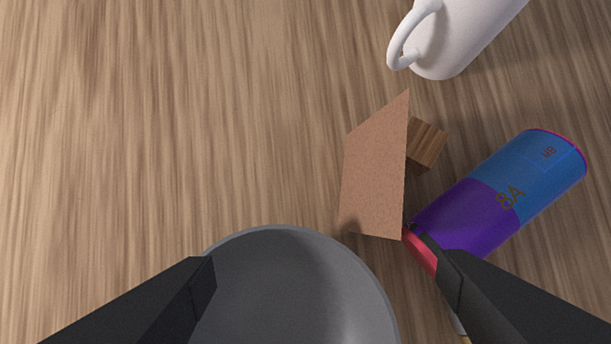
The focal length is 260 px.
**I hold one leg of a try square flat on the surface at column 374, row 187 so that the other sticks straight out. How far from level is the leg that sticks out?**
20 deg

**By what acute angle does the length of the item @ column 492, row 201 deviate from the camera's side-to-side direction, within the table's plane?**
36 deg

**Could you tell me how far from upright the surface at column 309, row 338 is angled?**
90 deg

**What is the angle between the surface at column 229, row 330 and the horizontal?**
38 deg

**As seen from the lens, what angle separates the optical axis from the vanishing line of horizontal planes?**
77 deg

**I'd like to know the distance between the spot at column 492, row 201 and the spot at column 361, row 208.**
8.8 cm

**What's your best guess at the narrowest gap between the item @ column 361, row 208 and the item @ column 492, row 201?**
1.5 cm

